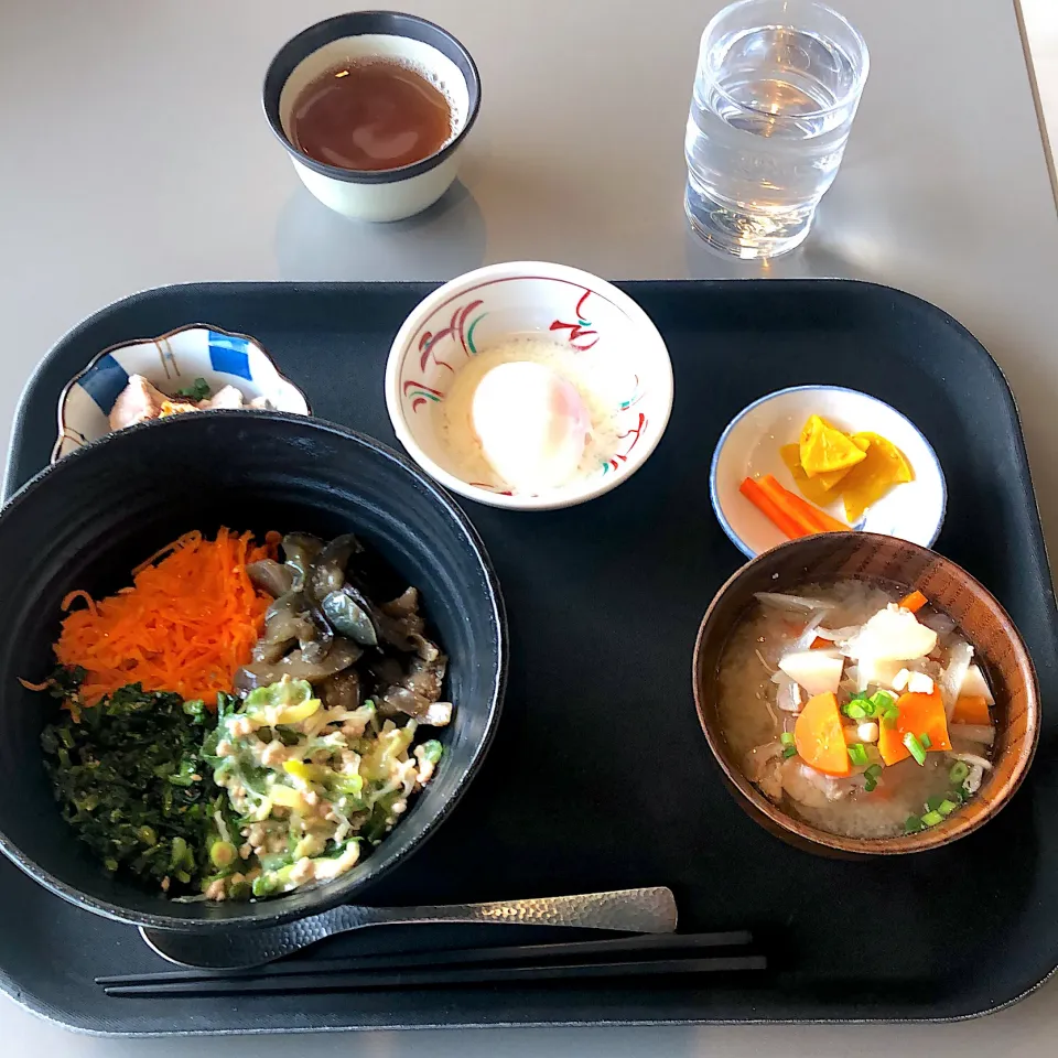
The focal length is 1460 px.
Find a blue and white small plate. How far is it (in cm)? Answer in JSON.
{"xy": [169, 377], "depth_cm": 55.3}
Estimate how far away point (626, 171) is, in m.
0.661
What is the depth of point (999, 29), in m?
0.690
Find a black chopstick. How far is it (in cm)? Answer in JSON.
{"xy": [445, 976], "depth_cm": 48.9}
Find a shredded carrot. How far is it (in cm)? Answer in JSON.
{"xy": [172, 622], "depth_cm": 51.3}
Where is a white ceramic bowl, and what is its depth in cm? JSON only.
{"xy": [518, 314], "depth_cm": 57.7}
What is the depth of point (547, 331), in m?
0.582
